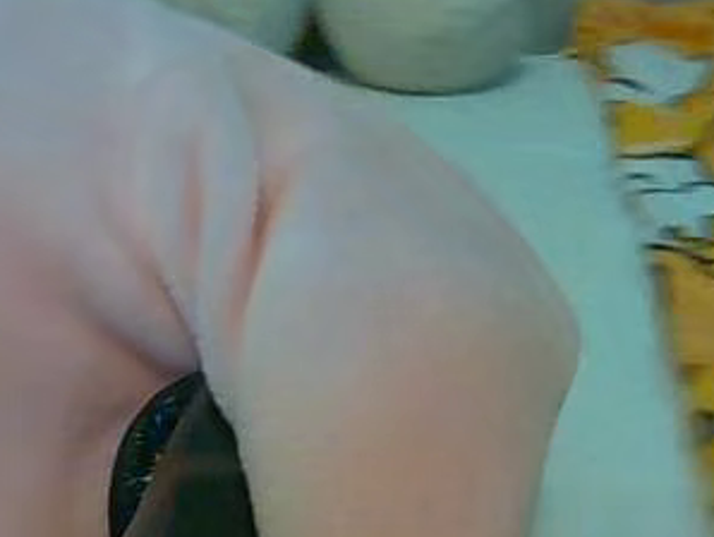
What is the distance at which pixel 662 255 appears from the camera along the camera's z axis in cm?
61.7

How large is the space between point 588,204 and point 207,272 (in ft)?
2.09

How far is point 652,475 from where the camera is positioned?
42.7cm

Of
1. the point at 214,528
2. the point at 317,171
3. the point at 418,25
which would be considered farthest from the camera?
the point at 418,25

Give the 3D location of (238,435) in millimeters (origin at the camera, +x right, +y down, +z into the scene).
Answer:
(-9, 12, 68)

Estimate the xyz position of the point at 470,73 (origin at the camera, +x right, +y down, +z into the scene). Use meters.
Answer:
(0.102, -0.180, 0.946)

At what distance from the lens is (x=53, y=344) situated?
10.6 centimetres

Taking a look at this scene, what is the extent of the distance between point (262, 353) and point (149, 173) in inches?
1.51

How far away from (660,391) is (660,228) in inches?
7.65

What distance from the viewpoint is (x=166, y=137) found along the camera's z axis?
4.12 inches

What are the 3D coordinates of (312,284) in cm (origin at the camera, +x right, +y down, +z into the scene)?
(-0.4, 0.1, 7.6)

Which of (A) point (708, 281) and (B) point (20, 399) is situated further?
(A) point (708, 281)

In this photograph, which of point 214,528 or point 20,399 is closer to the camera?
point 214,528

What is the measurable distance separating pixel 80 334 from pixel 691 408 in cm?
40.5

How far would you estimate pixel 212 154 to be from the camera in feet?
0.33

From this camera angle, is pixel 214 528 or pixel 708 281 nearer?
pixel 214 528

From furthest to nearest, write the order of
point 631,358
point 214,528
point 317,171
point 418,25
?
point 418,25
point 631,358
point 317,171
point 214,528

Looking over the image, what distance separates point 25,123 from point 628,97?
0.84 meters

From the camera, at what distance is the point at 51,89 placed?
115 mm

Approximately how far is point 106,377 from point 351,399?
47 mm

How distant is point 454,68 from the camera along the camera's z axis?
37.01 inches

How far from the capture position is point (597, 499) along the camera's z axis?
0.41 metres

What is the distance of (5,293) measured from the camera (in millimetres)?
109
